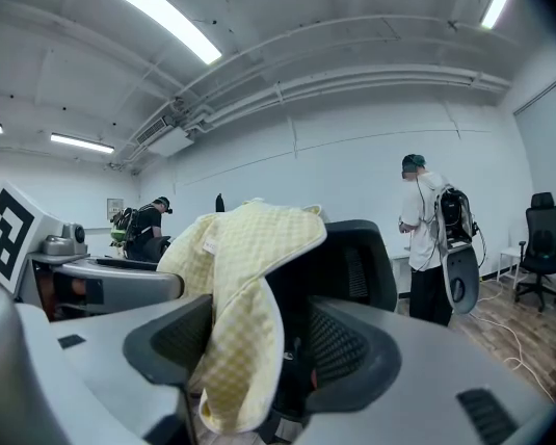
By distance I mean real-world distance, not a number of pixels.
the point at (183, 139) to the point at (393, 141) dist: 3.08 meters.
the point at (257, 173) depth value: 2.15 meters.
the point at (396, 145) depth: 1.57 meters.
